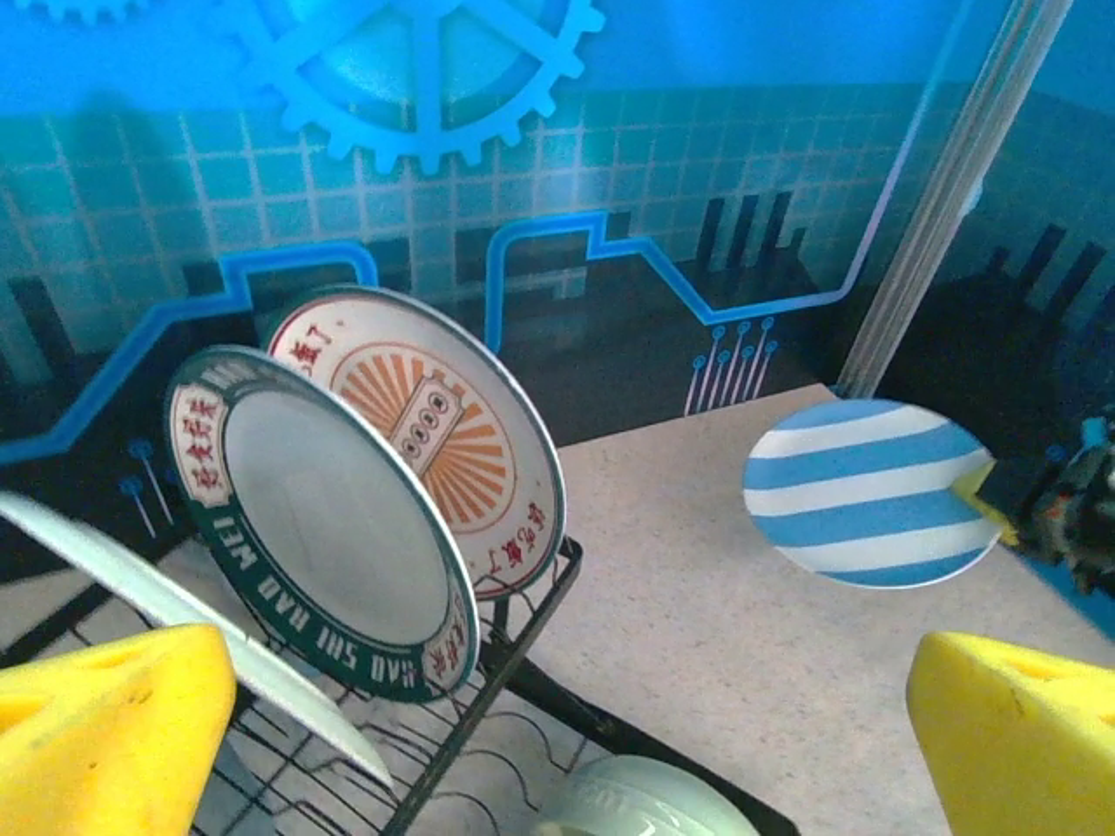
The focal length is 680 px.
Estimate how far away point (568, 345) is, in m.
0.719
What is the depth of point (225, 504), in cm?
37.0
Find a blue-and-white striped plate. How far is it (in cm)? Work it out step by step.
Location: (845, 483)
Edge pixels: (744, 494), (953, 494)
Apparent size = 953 - 744 = 209 px
Actual size ~ 16.5 cm
Distance from the camera = focal length * actual size / apparent size = 680 * 16.5 / 209 = 53.7 cm
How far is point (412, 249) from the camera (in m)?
0.576
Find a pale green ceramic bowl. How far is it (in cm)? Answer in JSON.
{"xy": [621, 796], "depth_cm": 37.4}
